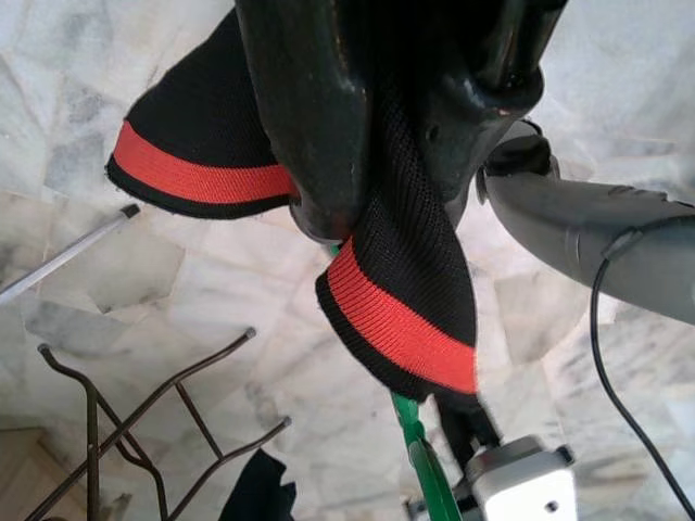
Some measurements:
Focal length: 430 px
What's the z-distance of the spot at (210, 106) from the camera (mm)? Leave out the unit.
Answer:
94
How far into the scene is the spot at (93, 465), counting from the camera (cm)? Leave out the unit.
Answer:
90.3
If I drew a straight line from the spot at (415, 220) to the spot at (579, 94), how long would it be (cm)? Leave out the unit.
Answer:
96.0
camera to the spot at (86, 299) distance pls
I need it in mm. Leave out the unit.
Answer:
1102
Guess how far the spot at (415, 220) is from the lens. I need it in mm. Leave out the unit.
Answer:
64
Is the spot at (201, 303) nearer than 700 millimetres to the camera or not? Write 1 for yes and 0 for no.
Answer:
0
